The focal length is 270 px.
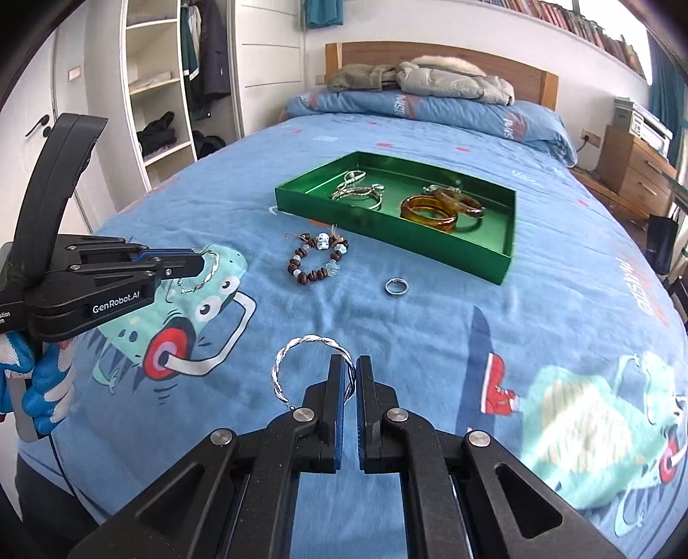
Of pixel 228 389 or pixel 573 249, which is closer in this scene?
pixel 228 389

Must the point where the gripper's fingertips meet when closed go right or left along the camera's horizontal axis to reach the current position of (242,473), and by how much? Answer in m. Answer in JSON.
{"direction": "left", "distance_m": 0.033}

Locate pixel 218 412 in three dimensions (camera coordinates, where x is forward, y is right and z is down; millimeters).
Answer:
(164, -97, 87)

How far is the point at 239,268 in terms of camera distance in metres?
0.268

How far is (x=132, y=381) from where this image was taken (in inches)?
6.88

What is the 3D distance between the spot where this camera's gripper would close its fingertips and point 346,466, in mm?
70

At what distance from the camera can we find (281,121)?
50.73 inches

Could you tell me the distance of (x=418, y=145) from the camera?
63.7cm

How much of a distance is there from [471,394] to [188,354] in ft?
0.764

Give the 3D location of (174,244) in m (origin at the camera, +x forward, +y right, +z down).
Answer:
(0.312, -0.250, -0.069)

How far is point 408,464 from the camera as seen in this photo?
57 millimetres

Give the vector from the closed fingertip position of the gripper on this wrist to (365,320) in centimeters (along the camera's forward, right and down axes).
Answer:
(8.4, 1.1, -1.4)

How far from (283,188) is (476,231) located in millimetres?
264

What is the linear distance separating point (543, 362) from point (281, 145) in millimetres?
770

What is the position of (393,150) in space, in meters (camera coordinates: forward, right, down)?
(0.577, 0.105, -0.349)

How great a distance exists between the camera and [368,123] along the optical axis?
0.901m

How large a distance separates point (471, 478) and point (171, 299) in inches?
11.89

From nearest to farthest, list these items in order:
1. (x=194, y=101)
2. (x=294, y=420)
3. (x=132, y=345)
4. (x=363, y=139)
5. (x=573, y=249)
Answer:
(x=294, y=420) < (x=132, y=345) < (x=573, y=249) < (x=363, y=139) < (x=194, y=101)

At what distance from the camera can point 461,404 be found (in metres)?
0.160

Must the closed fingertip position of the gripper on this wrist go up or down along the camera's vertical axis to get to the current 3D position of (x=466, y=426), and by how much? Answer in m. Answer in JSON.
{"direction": "down", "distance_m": 0.052}

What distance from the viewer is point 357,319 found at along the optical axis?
0.708 ft

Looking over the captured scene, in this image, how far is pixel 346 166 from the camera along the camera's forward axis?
44.2 cm

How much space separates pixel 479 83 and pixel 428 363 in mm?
1403

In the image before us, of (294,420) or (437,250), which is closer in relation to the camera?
(294,420)

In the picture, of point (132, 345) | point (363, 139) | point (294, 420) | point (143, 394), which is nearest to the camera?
point (294, 420)

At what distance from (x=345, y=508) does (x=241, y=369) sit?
12.8 cm

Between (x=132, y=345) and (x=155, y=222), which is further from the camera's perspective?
(x=155, y=222)
